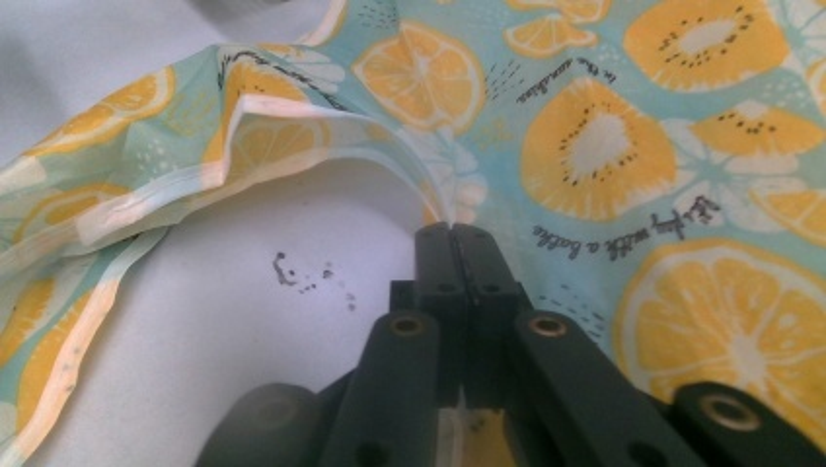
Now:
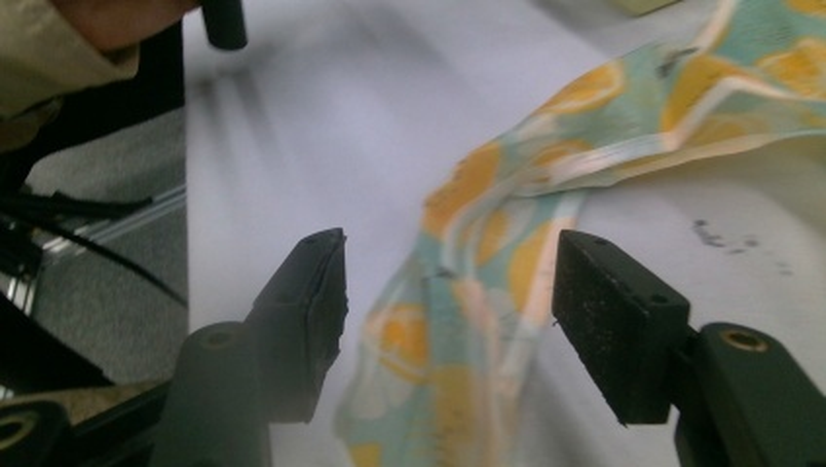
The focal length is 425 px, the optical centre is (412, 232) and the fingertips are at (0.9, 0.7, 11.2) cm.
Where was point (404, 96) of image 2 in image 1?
out of view
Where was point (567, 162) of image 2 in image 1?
[96, 213]
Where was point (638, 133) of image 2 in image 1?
[167, 168]
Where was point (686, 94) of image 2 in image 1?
[227, 112]
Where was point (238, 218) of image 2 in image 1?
out of view
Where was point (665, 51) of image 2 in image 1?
[222, 55]
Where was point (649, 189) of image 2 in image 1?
[237, 219]
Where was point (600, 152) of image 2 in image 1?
[136, 196]
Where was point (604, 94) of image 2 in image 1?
[120, 120]
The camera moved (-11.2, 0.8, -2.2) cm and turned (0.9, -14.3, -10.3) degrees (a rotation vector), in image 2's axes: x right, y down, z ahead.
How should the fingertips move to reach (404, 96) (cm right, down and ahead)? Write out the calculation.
Same point in image 1: out of view, so can't triangulate
Estimated depth ≈ 23.0 cm
Right of the camera = (x - centre x) × depth / focal length = (404 - 412) × 23.0 / 425 = -0.4 cm
Down from the camera = (y - centre y) × depth / focal length = (96 - 232) × 23.0 / 425 = -7.4 cm
Offset = (right, down, depth) - fingertips = (-0.4, -7.4, 23.0) - (0.9, 0.7, 11.2) = (-1.3, -8.1, 11.8) cm
Between the fingers? no
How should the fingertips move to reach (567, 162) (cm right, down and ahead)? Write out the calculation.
Same point in image 1: (96, 213)
Lens distortion: small
Corrected for the turn = (96, 213) rotated by (-0.9, 14.3, 10.3) degrees = (244, 182)
Shift in x = 244 - 567 = -323 px
Pixels from centre = 244 - 412 = -168 px
Depth = (focal length × move right - pixels from centre × move ahead) / shift = (425 × (-11.2) - (-168) × (-2.2)) / (-323) = (-4760 - 369.6) / (-323) = -5129.6 / (-323) = 15.9 cm
Right of the camera = (x - centre x) × depth / focal length = (567 - 412) × 15.9 / 425 = 5.8 cm
Down from the camera = (y - centre y) × depth / focal length = (162 - 232) × 15.9 / 425 = -2.6 cm
Offset = (right, down, depth) - fingertips = (5.8, -2.6, 15.9) - (0.9, 0.7, 11.2) = (4.9, -3.3, 4.7) cm
Between the fingers? no
